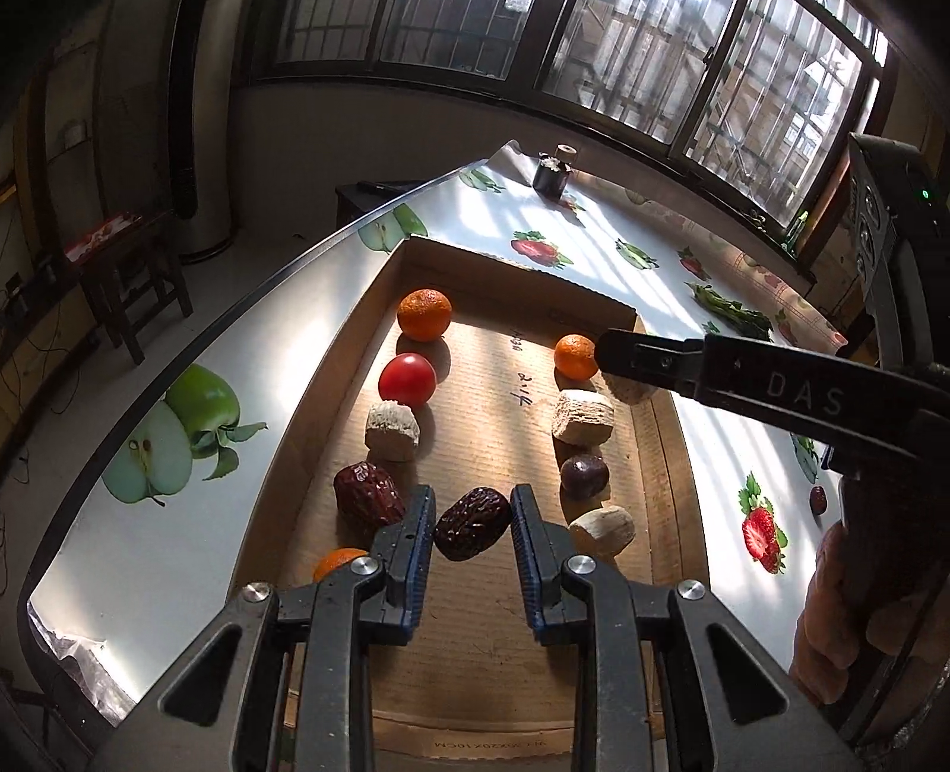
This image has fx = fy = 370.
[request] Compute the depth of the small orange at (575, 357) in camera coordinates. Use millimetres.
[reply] 238 millimetres.
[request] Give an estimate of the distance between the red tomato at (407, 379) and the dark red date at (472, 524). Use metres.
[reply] 0.097 metres.
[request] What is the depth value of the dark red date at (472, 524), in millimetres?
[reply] 109 millimetres.
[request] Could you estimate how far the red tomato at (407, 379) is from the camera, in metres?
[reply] 0.186 metres.
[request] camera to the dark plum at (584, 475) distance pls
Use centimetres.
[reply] 18.2 centimetres.
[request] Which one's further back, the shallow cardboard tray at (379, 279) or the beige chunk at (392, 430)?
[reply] The shallow cardboard tray.
